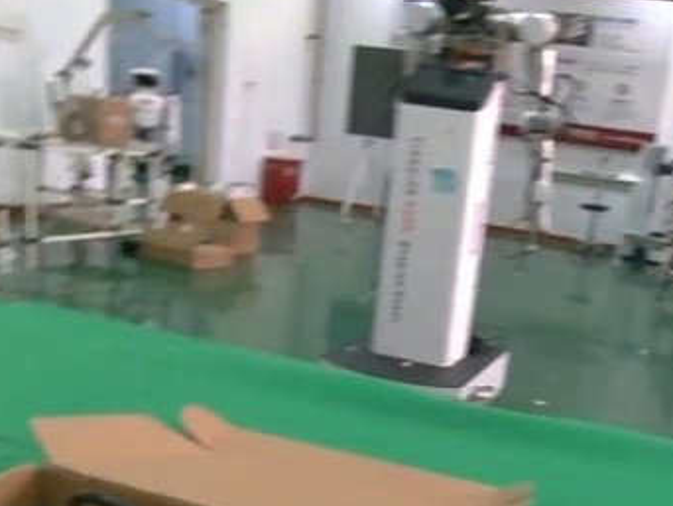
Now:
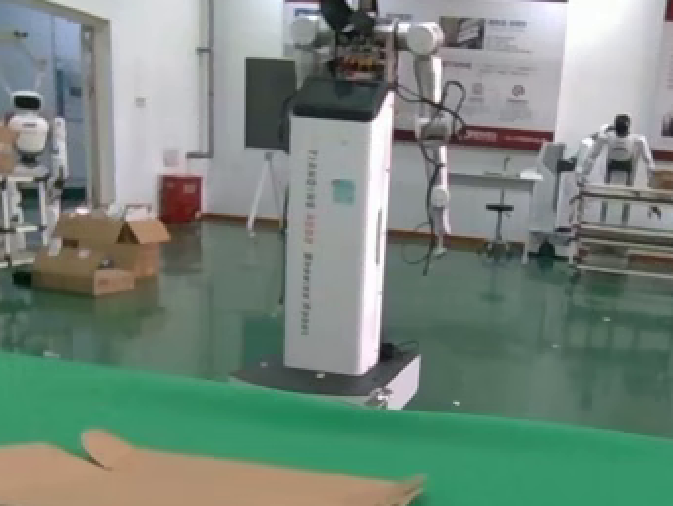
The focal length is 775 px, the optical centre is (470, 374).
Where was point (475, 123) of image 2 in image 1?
[576, 120]
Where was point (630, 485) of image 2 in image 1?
out of view
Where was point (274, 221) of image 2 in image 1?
[369, 208]
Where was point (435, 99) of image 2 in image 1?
[544, 92]
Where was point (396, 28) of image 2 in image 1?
[510, 18]
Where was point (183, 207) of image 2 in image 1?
[283, 189]
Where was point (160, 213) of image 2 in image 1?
[261, 193]
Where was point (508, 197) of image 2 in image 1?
[604, 198]
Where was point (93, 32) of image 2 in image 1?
[211, 15]
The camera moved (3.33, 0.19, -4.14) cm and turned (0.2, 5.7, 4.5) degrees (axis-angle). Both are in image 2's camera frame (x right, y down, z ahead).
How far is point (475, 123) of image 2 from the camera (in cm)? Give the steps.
In image 1: (576, 120)
Lens distortion: small
Without the rotation = (576, 120) rotated by (-0.2, -5.7, -4.5) degrees = (478, 120)
Parallax in x = 478 − 475 = 3 px, too small to triangulate
Estimated depth ≈ 661.7 cm
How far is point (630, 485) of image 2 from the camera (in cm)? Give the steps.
In image 1: out of view, so can't triangulate
Estimated depth ≈ 69.4 cm
